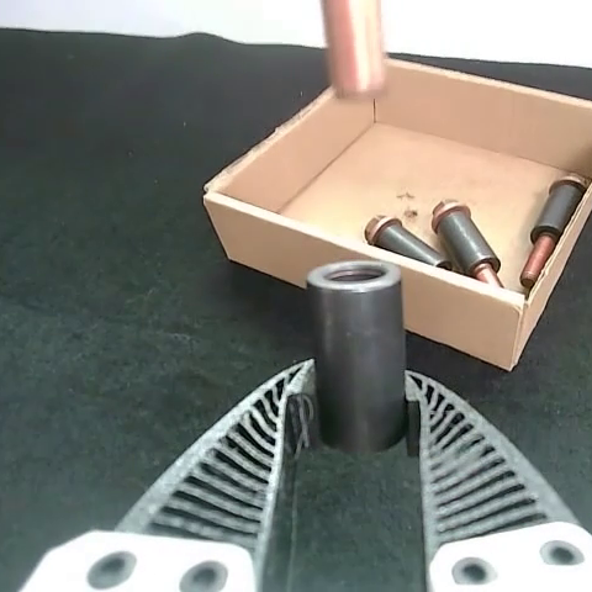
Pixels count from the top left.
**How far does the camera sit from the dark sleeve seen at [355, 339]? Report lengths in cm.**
11.2 cm

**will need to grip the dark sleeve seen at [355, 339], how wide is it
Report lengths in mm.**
19 mm

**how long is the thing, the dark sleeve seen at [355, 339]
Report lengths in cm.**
4.2 cm

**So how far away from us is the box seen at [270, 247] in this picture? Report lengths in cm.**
26.5 cm

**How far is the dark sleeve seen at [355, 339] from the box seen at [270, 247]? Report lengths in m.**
0.162 m

